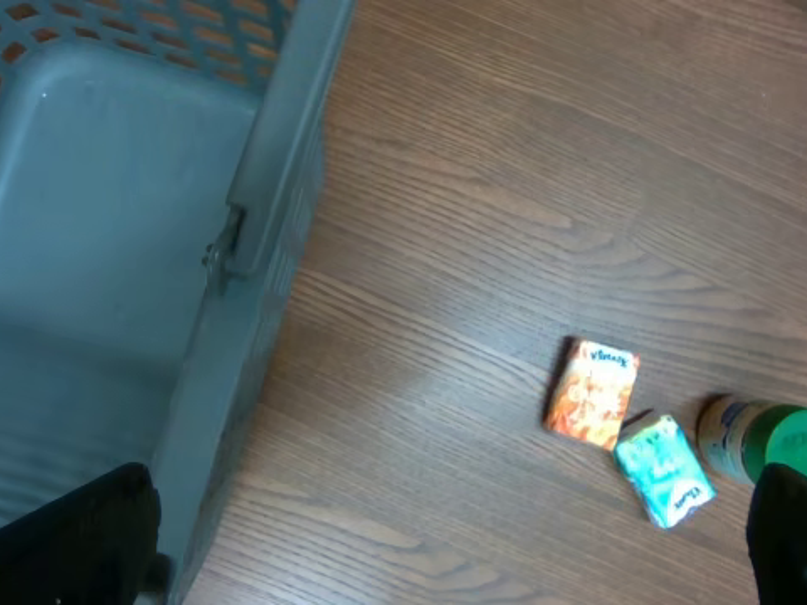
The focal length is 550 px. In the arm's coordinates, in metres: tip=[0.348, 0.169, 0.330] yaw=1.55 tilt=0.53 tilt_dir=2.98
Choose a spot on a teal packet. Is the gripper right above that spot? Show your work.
Teal packet: at (654, 454)
Going straight down, the gripper lands at: (390, 374)
Gap right in the image ≈ 0.200 m
Gap up in the image ≈ -0.058 m
Image right, in the arm's axes = (cos(yaw), sin(yaw)) = (cos(1.55), sin(1.55)) = (0.021, 1.000)
Image up, in the arm's axes = (-sin(yaw), cos(yaw)) = (-1.000, 0.021)
Move = gap right * image right + gap up * image up = 0.200 * (0.021, 1.000) + (-0.058) * (-1.000, 0.021) = (0.062, 0.199) m
Goal = tip + move = (0.348, 0.169) + (0.062, 0.199) = (0.410, 0.368) m
Distance to move = sqrt(0.062^2 + 0.199^2) = 0.208 m
Lined up (within 0.02 m)? 0.208 >= 0.02, so no
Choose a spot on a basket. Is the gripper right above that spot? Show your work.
Basket: at (106, 150)
Going straight down, the gripper lands at: (390, 374)
Gap right in the image ≈ -0.209 m
Gap up in the image ≈ 0.163 m
Image right, in the arm's axes = (cos(yaw), sin(yaw)) = (cos(1.55), sin(1.55)) = (0.021, 1.000)
Image up, in the arm's axes = (-sin(yaw), cos(yaw)) = (-1.000, 0.021)
Move = gap right * image right + gap up * image up = -0.209 * (0.021, 1.000) + 0.163 * (-1.000, 0.021) = (-0.167, -0.206) m
Goal = tip + move = (0.348, 0.169) + (-0.167, -0.206) = (0.181, -0.037) m
Distance to move = sqrt((-0.167)^2 + (-0.206)^2) = 0.265 m
Lined up (within 0.02 m)? 0.265 >= 0.02, so no
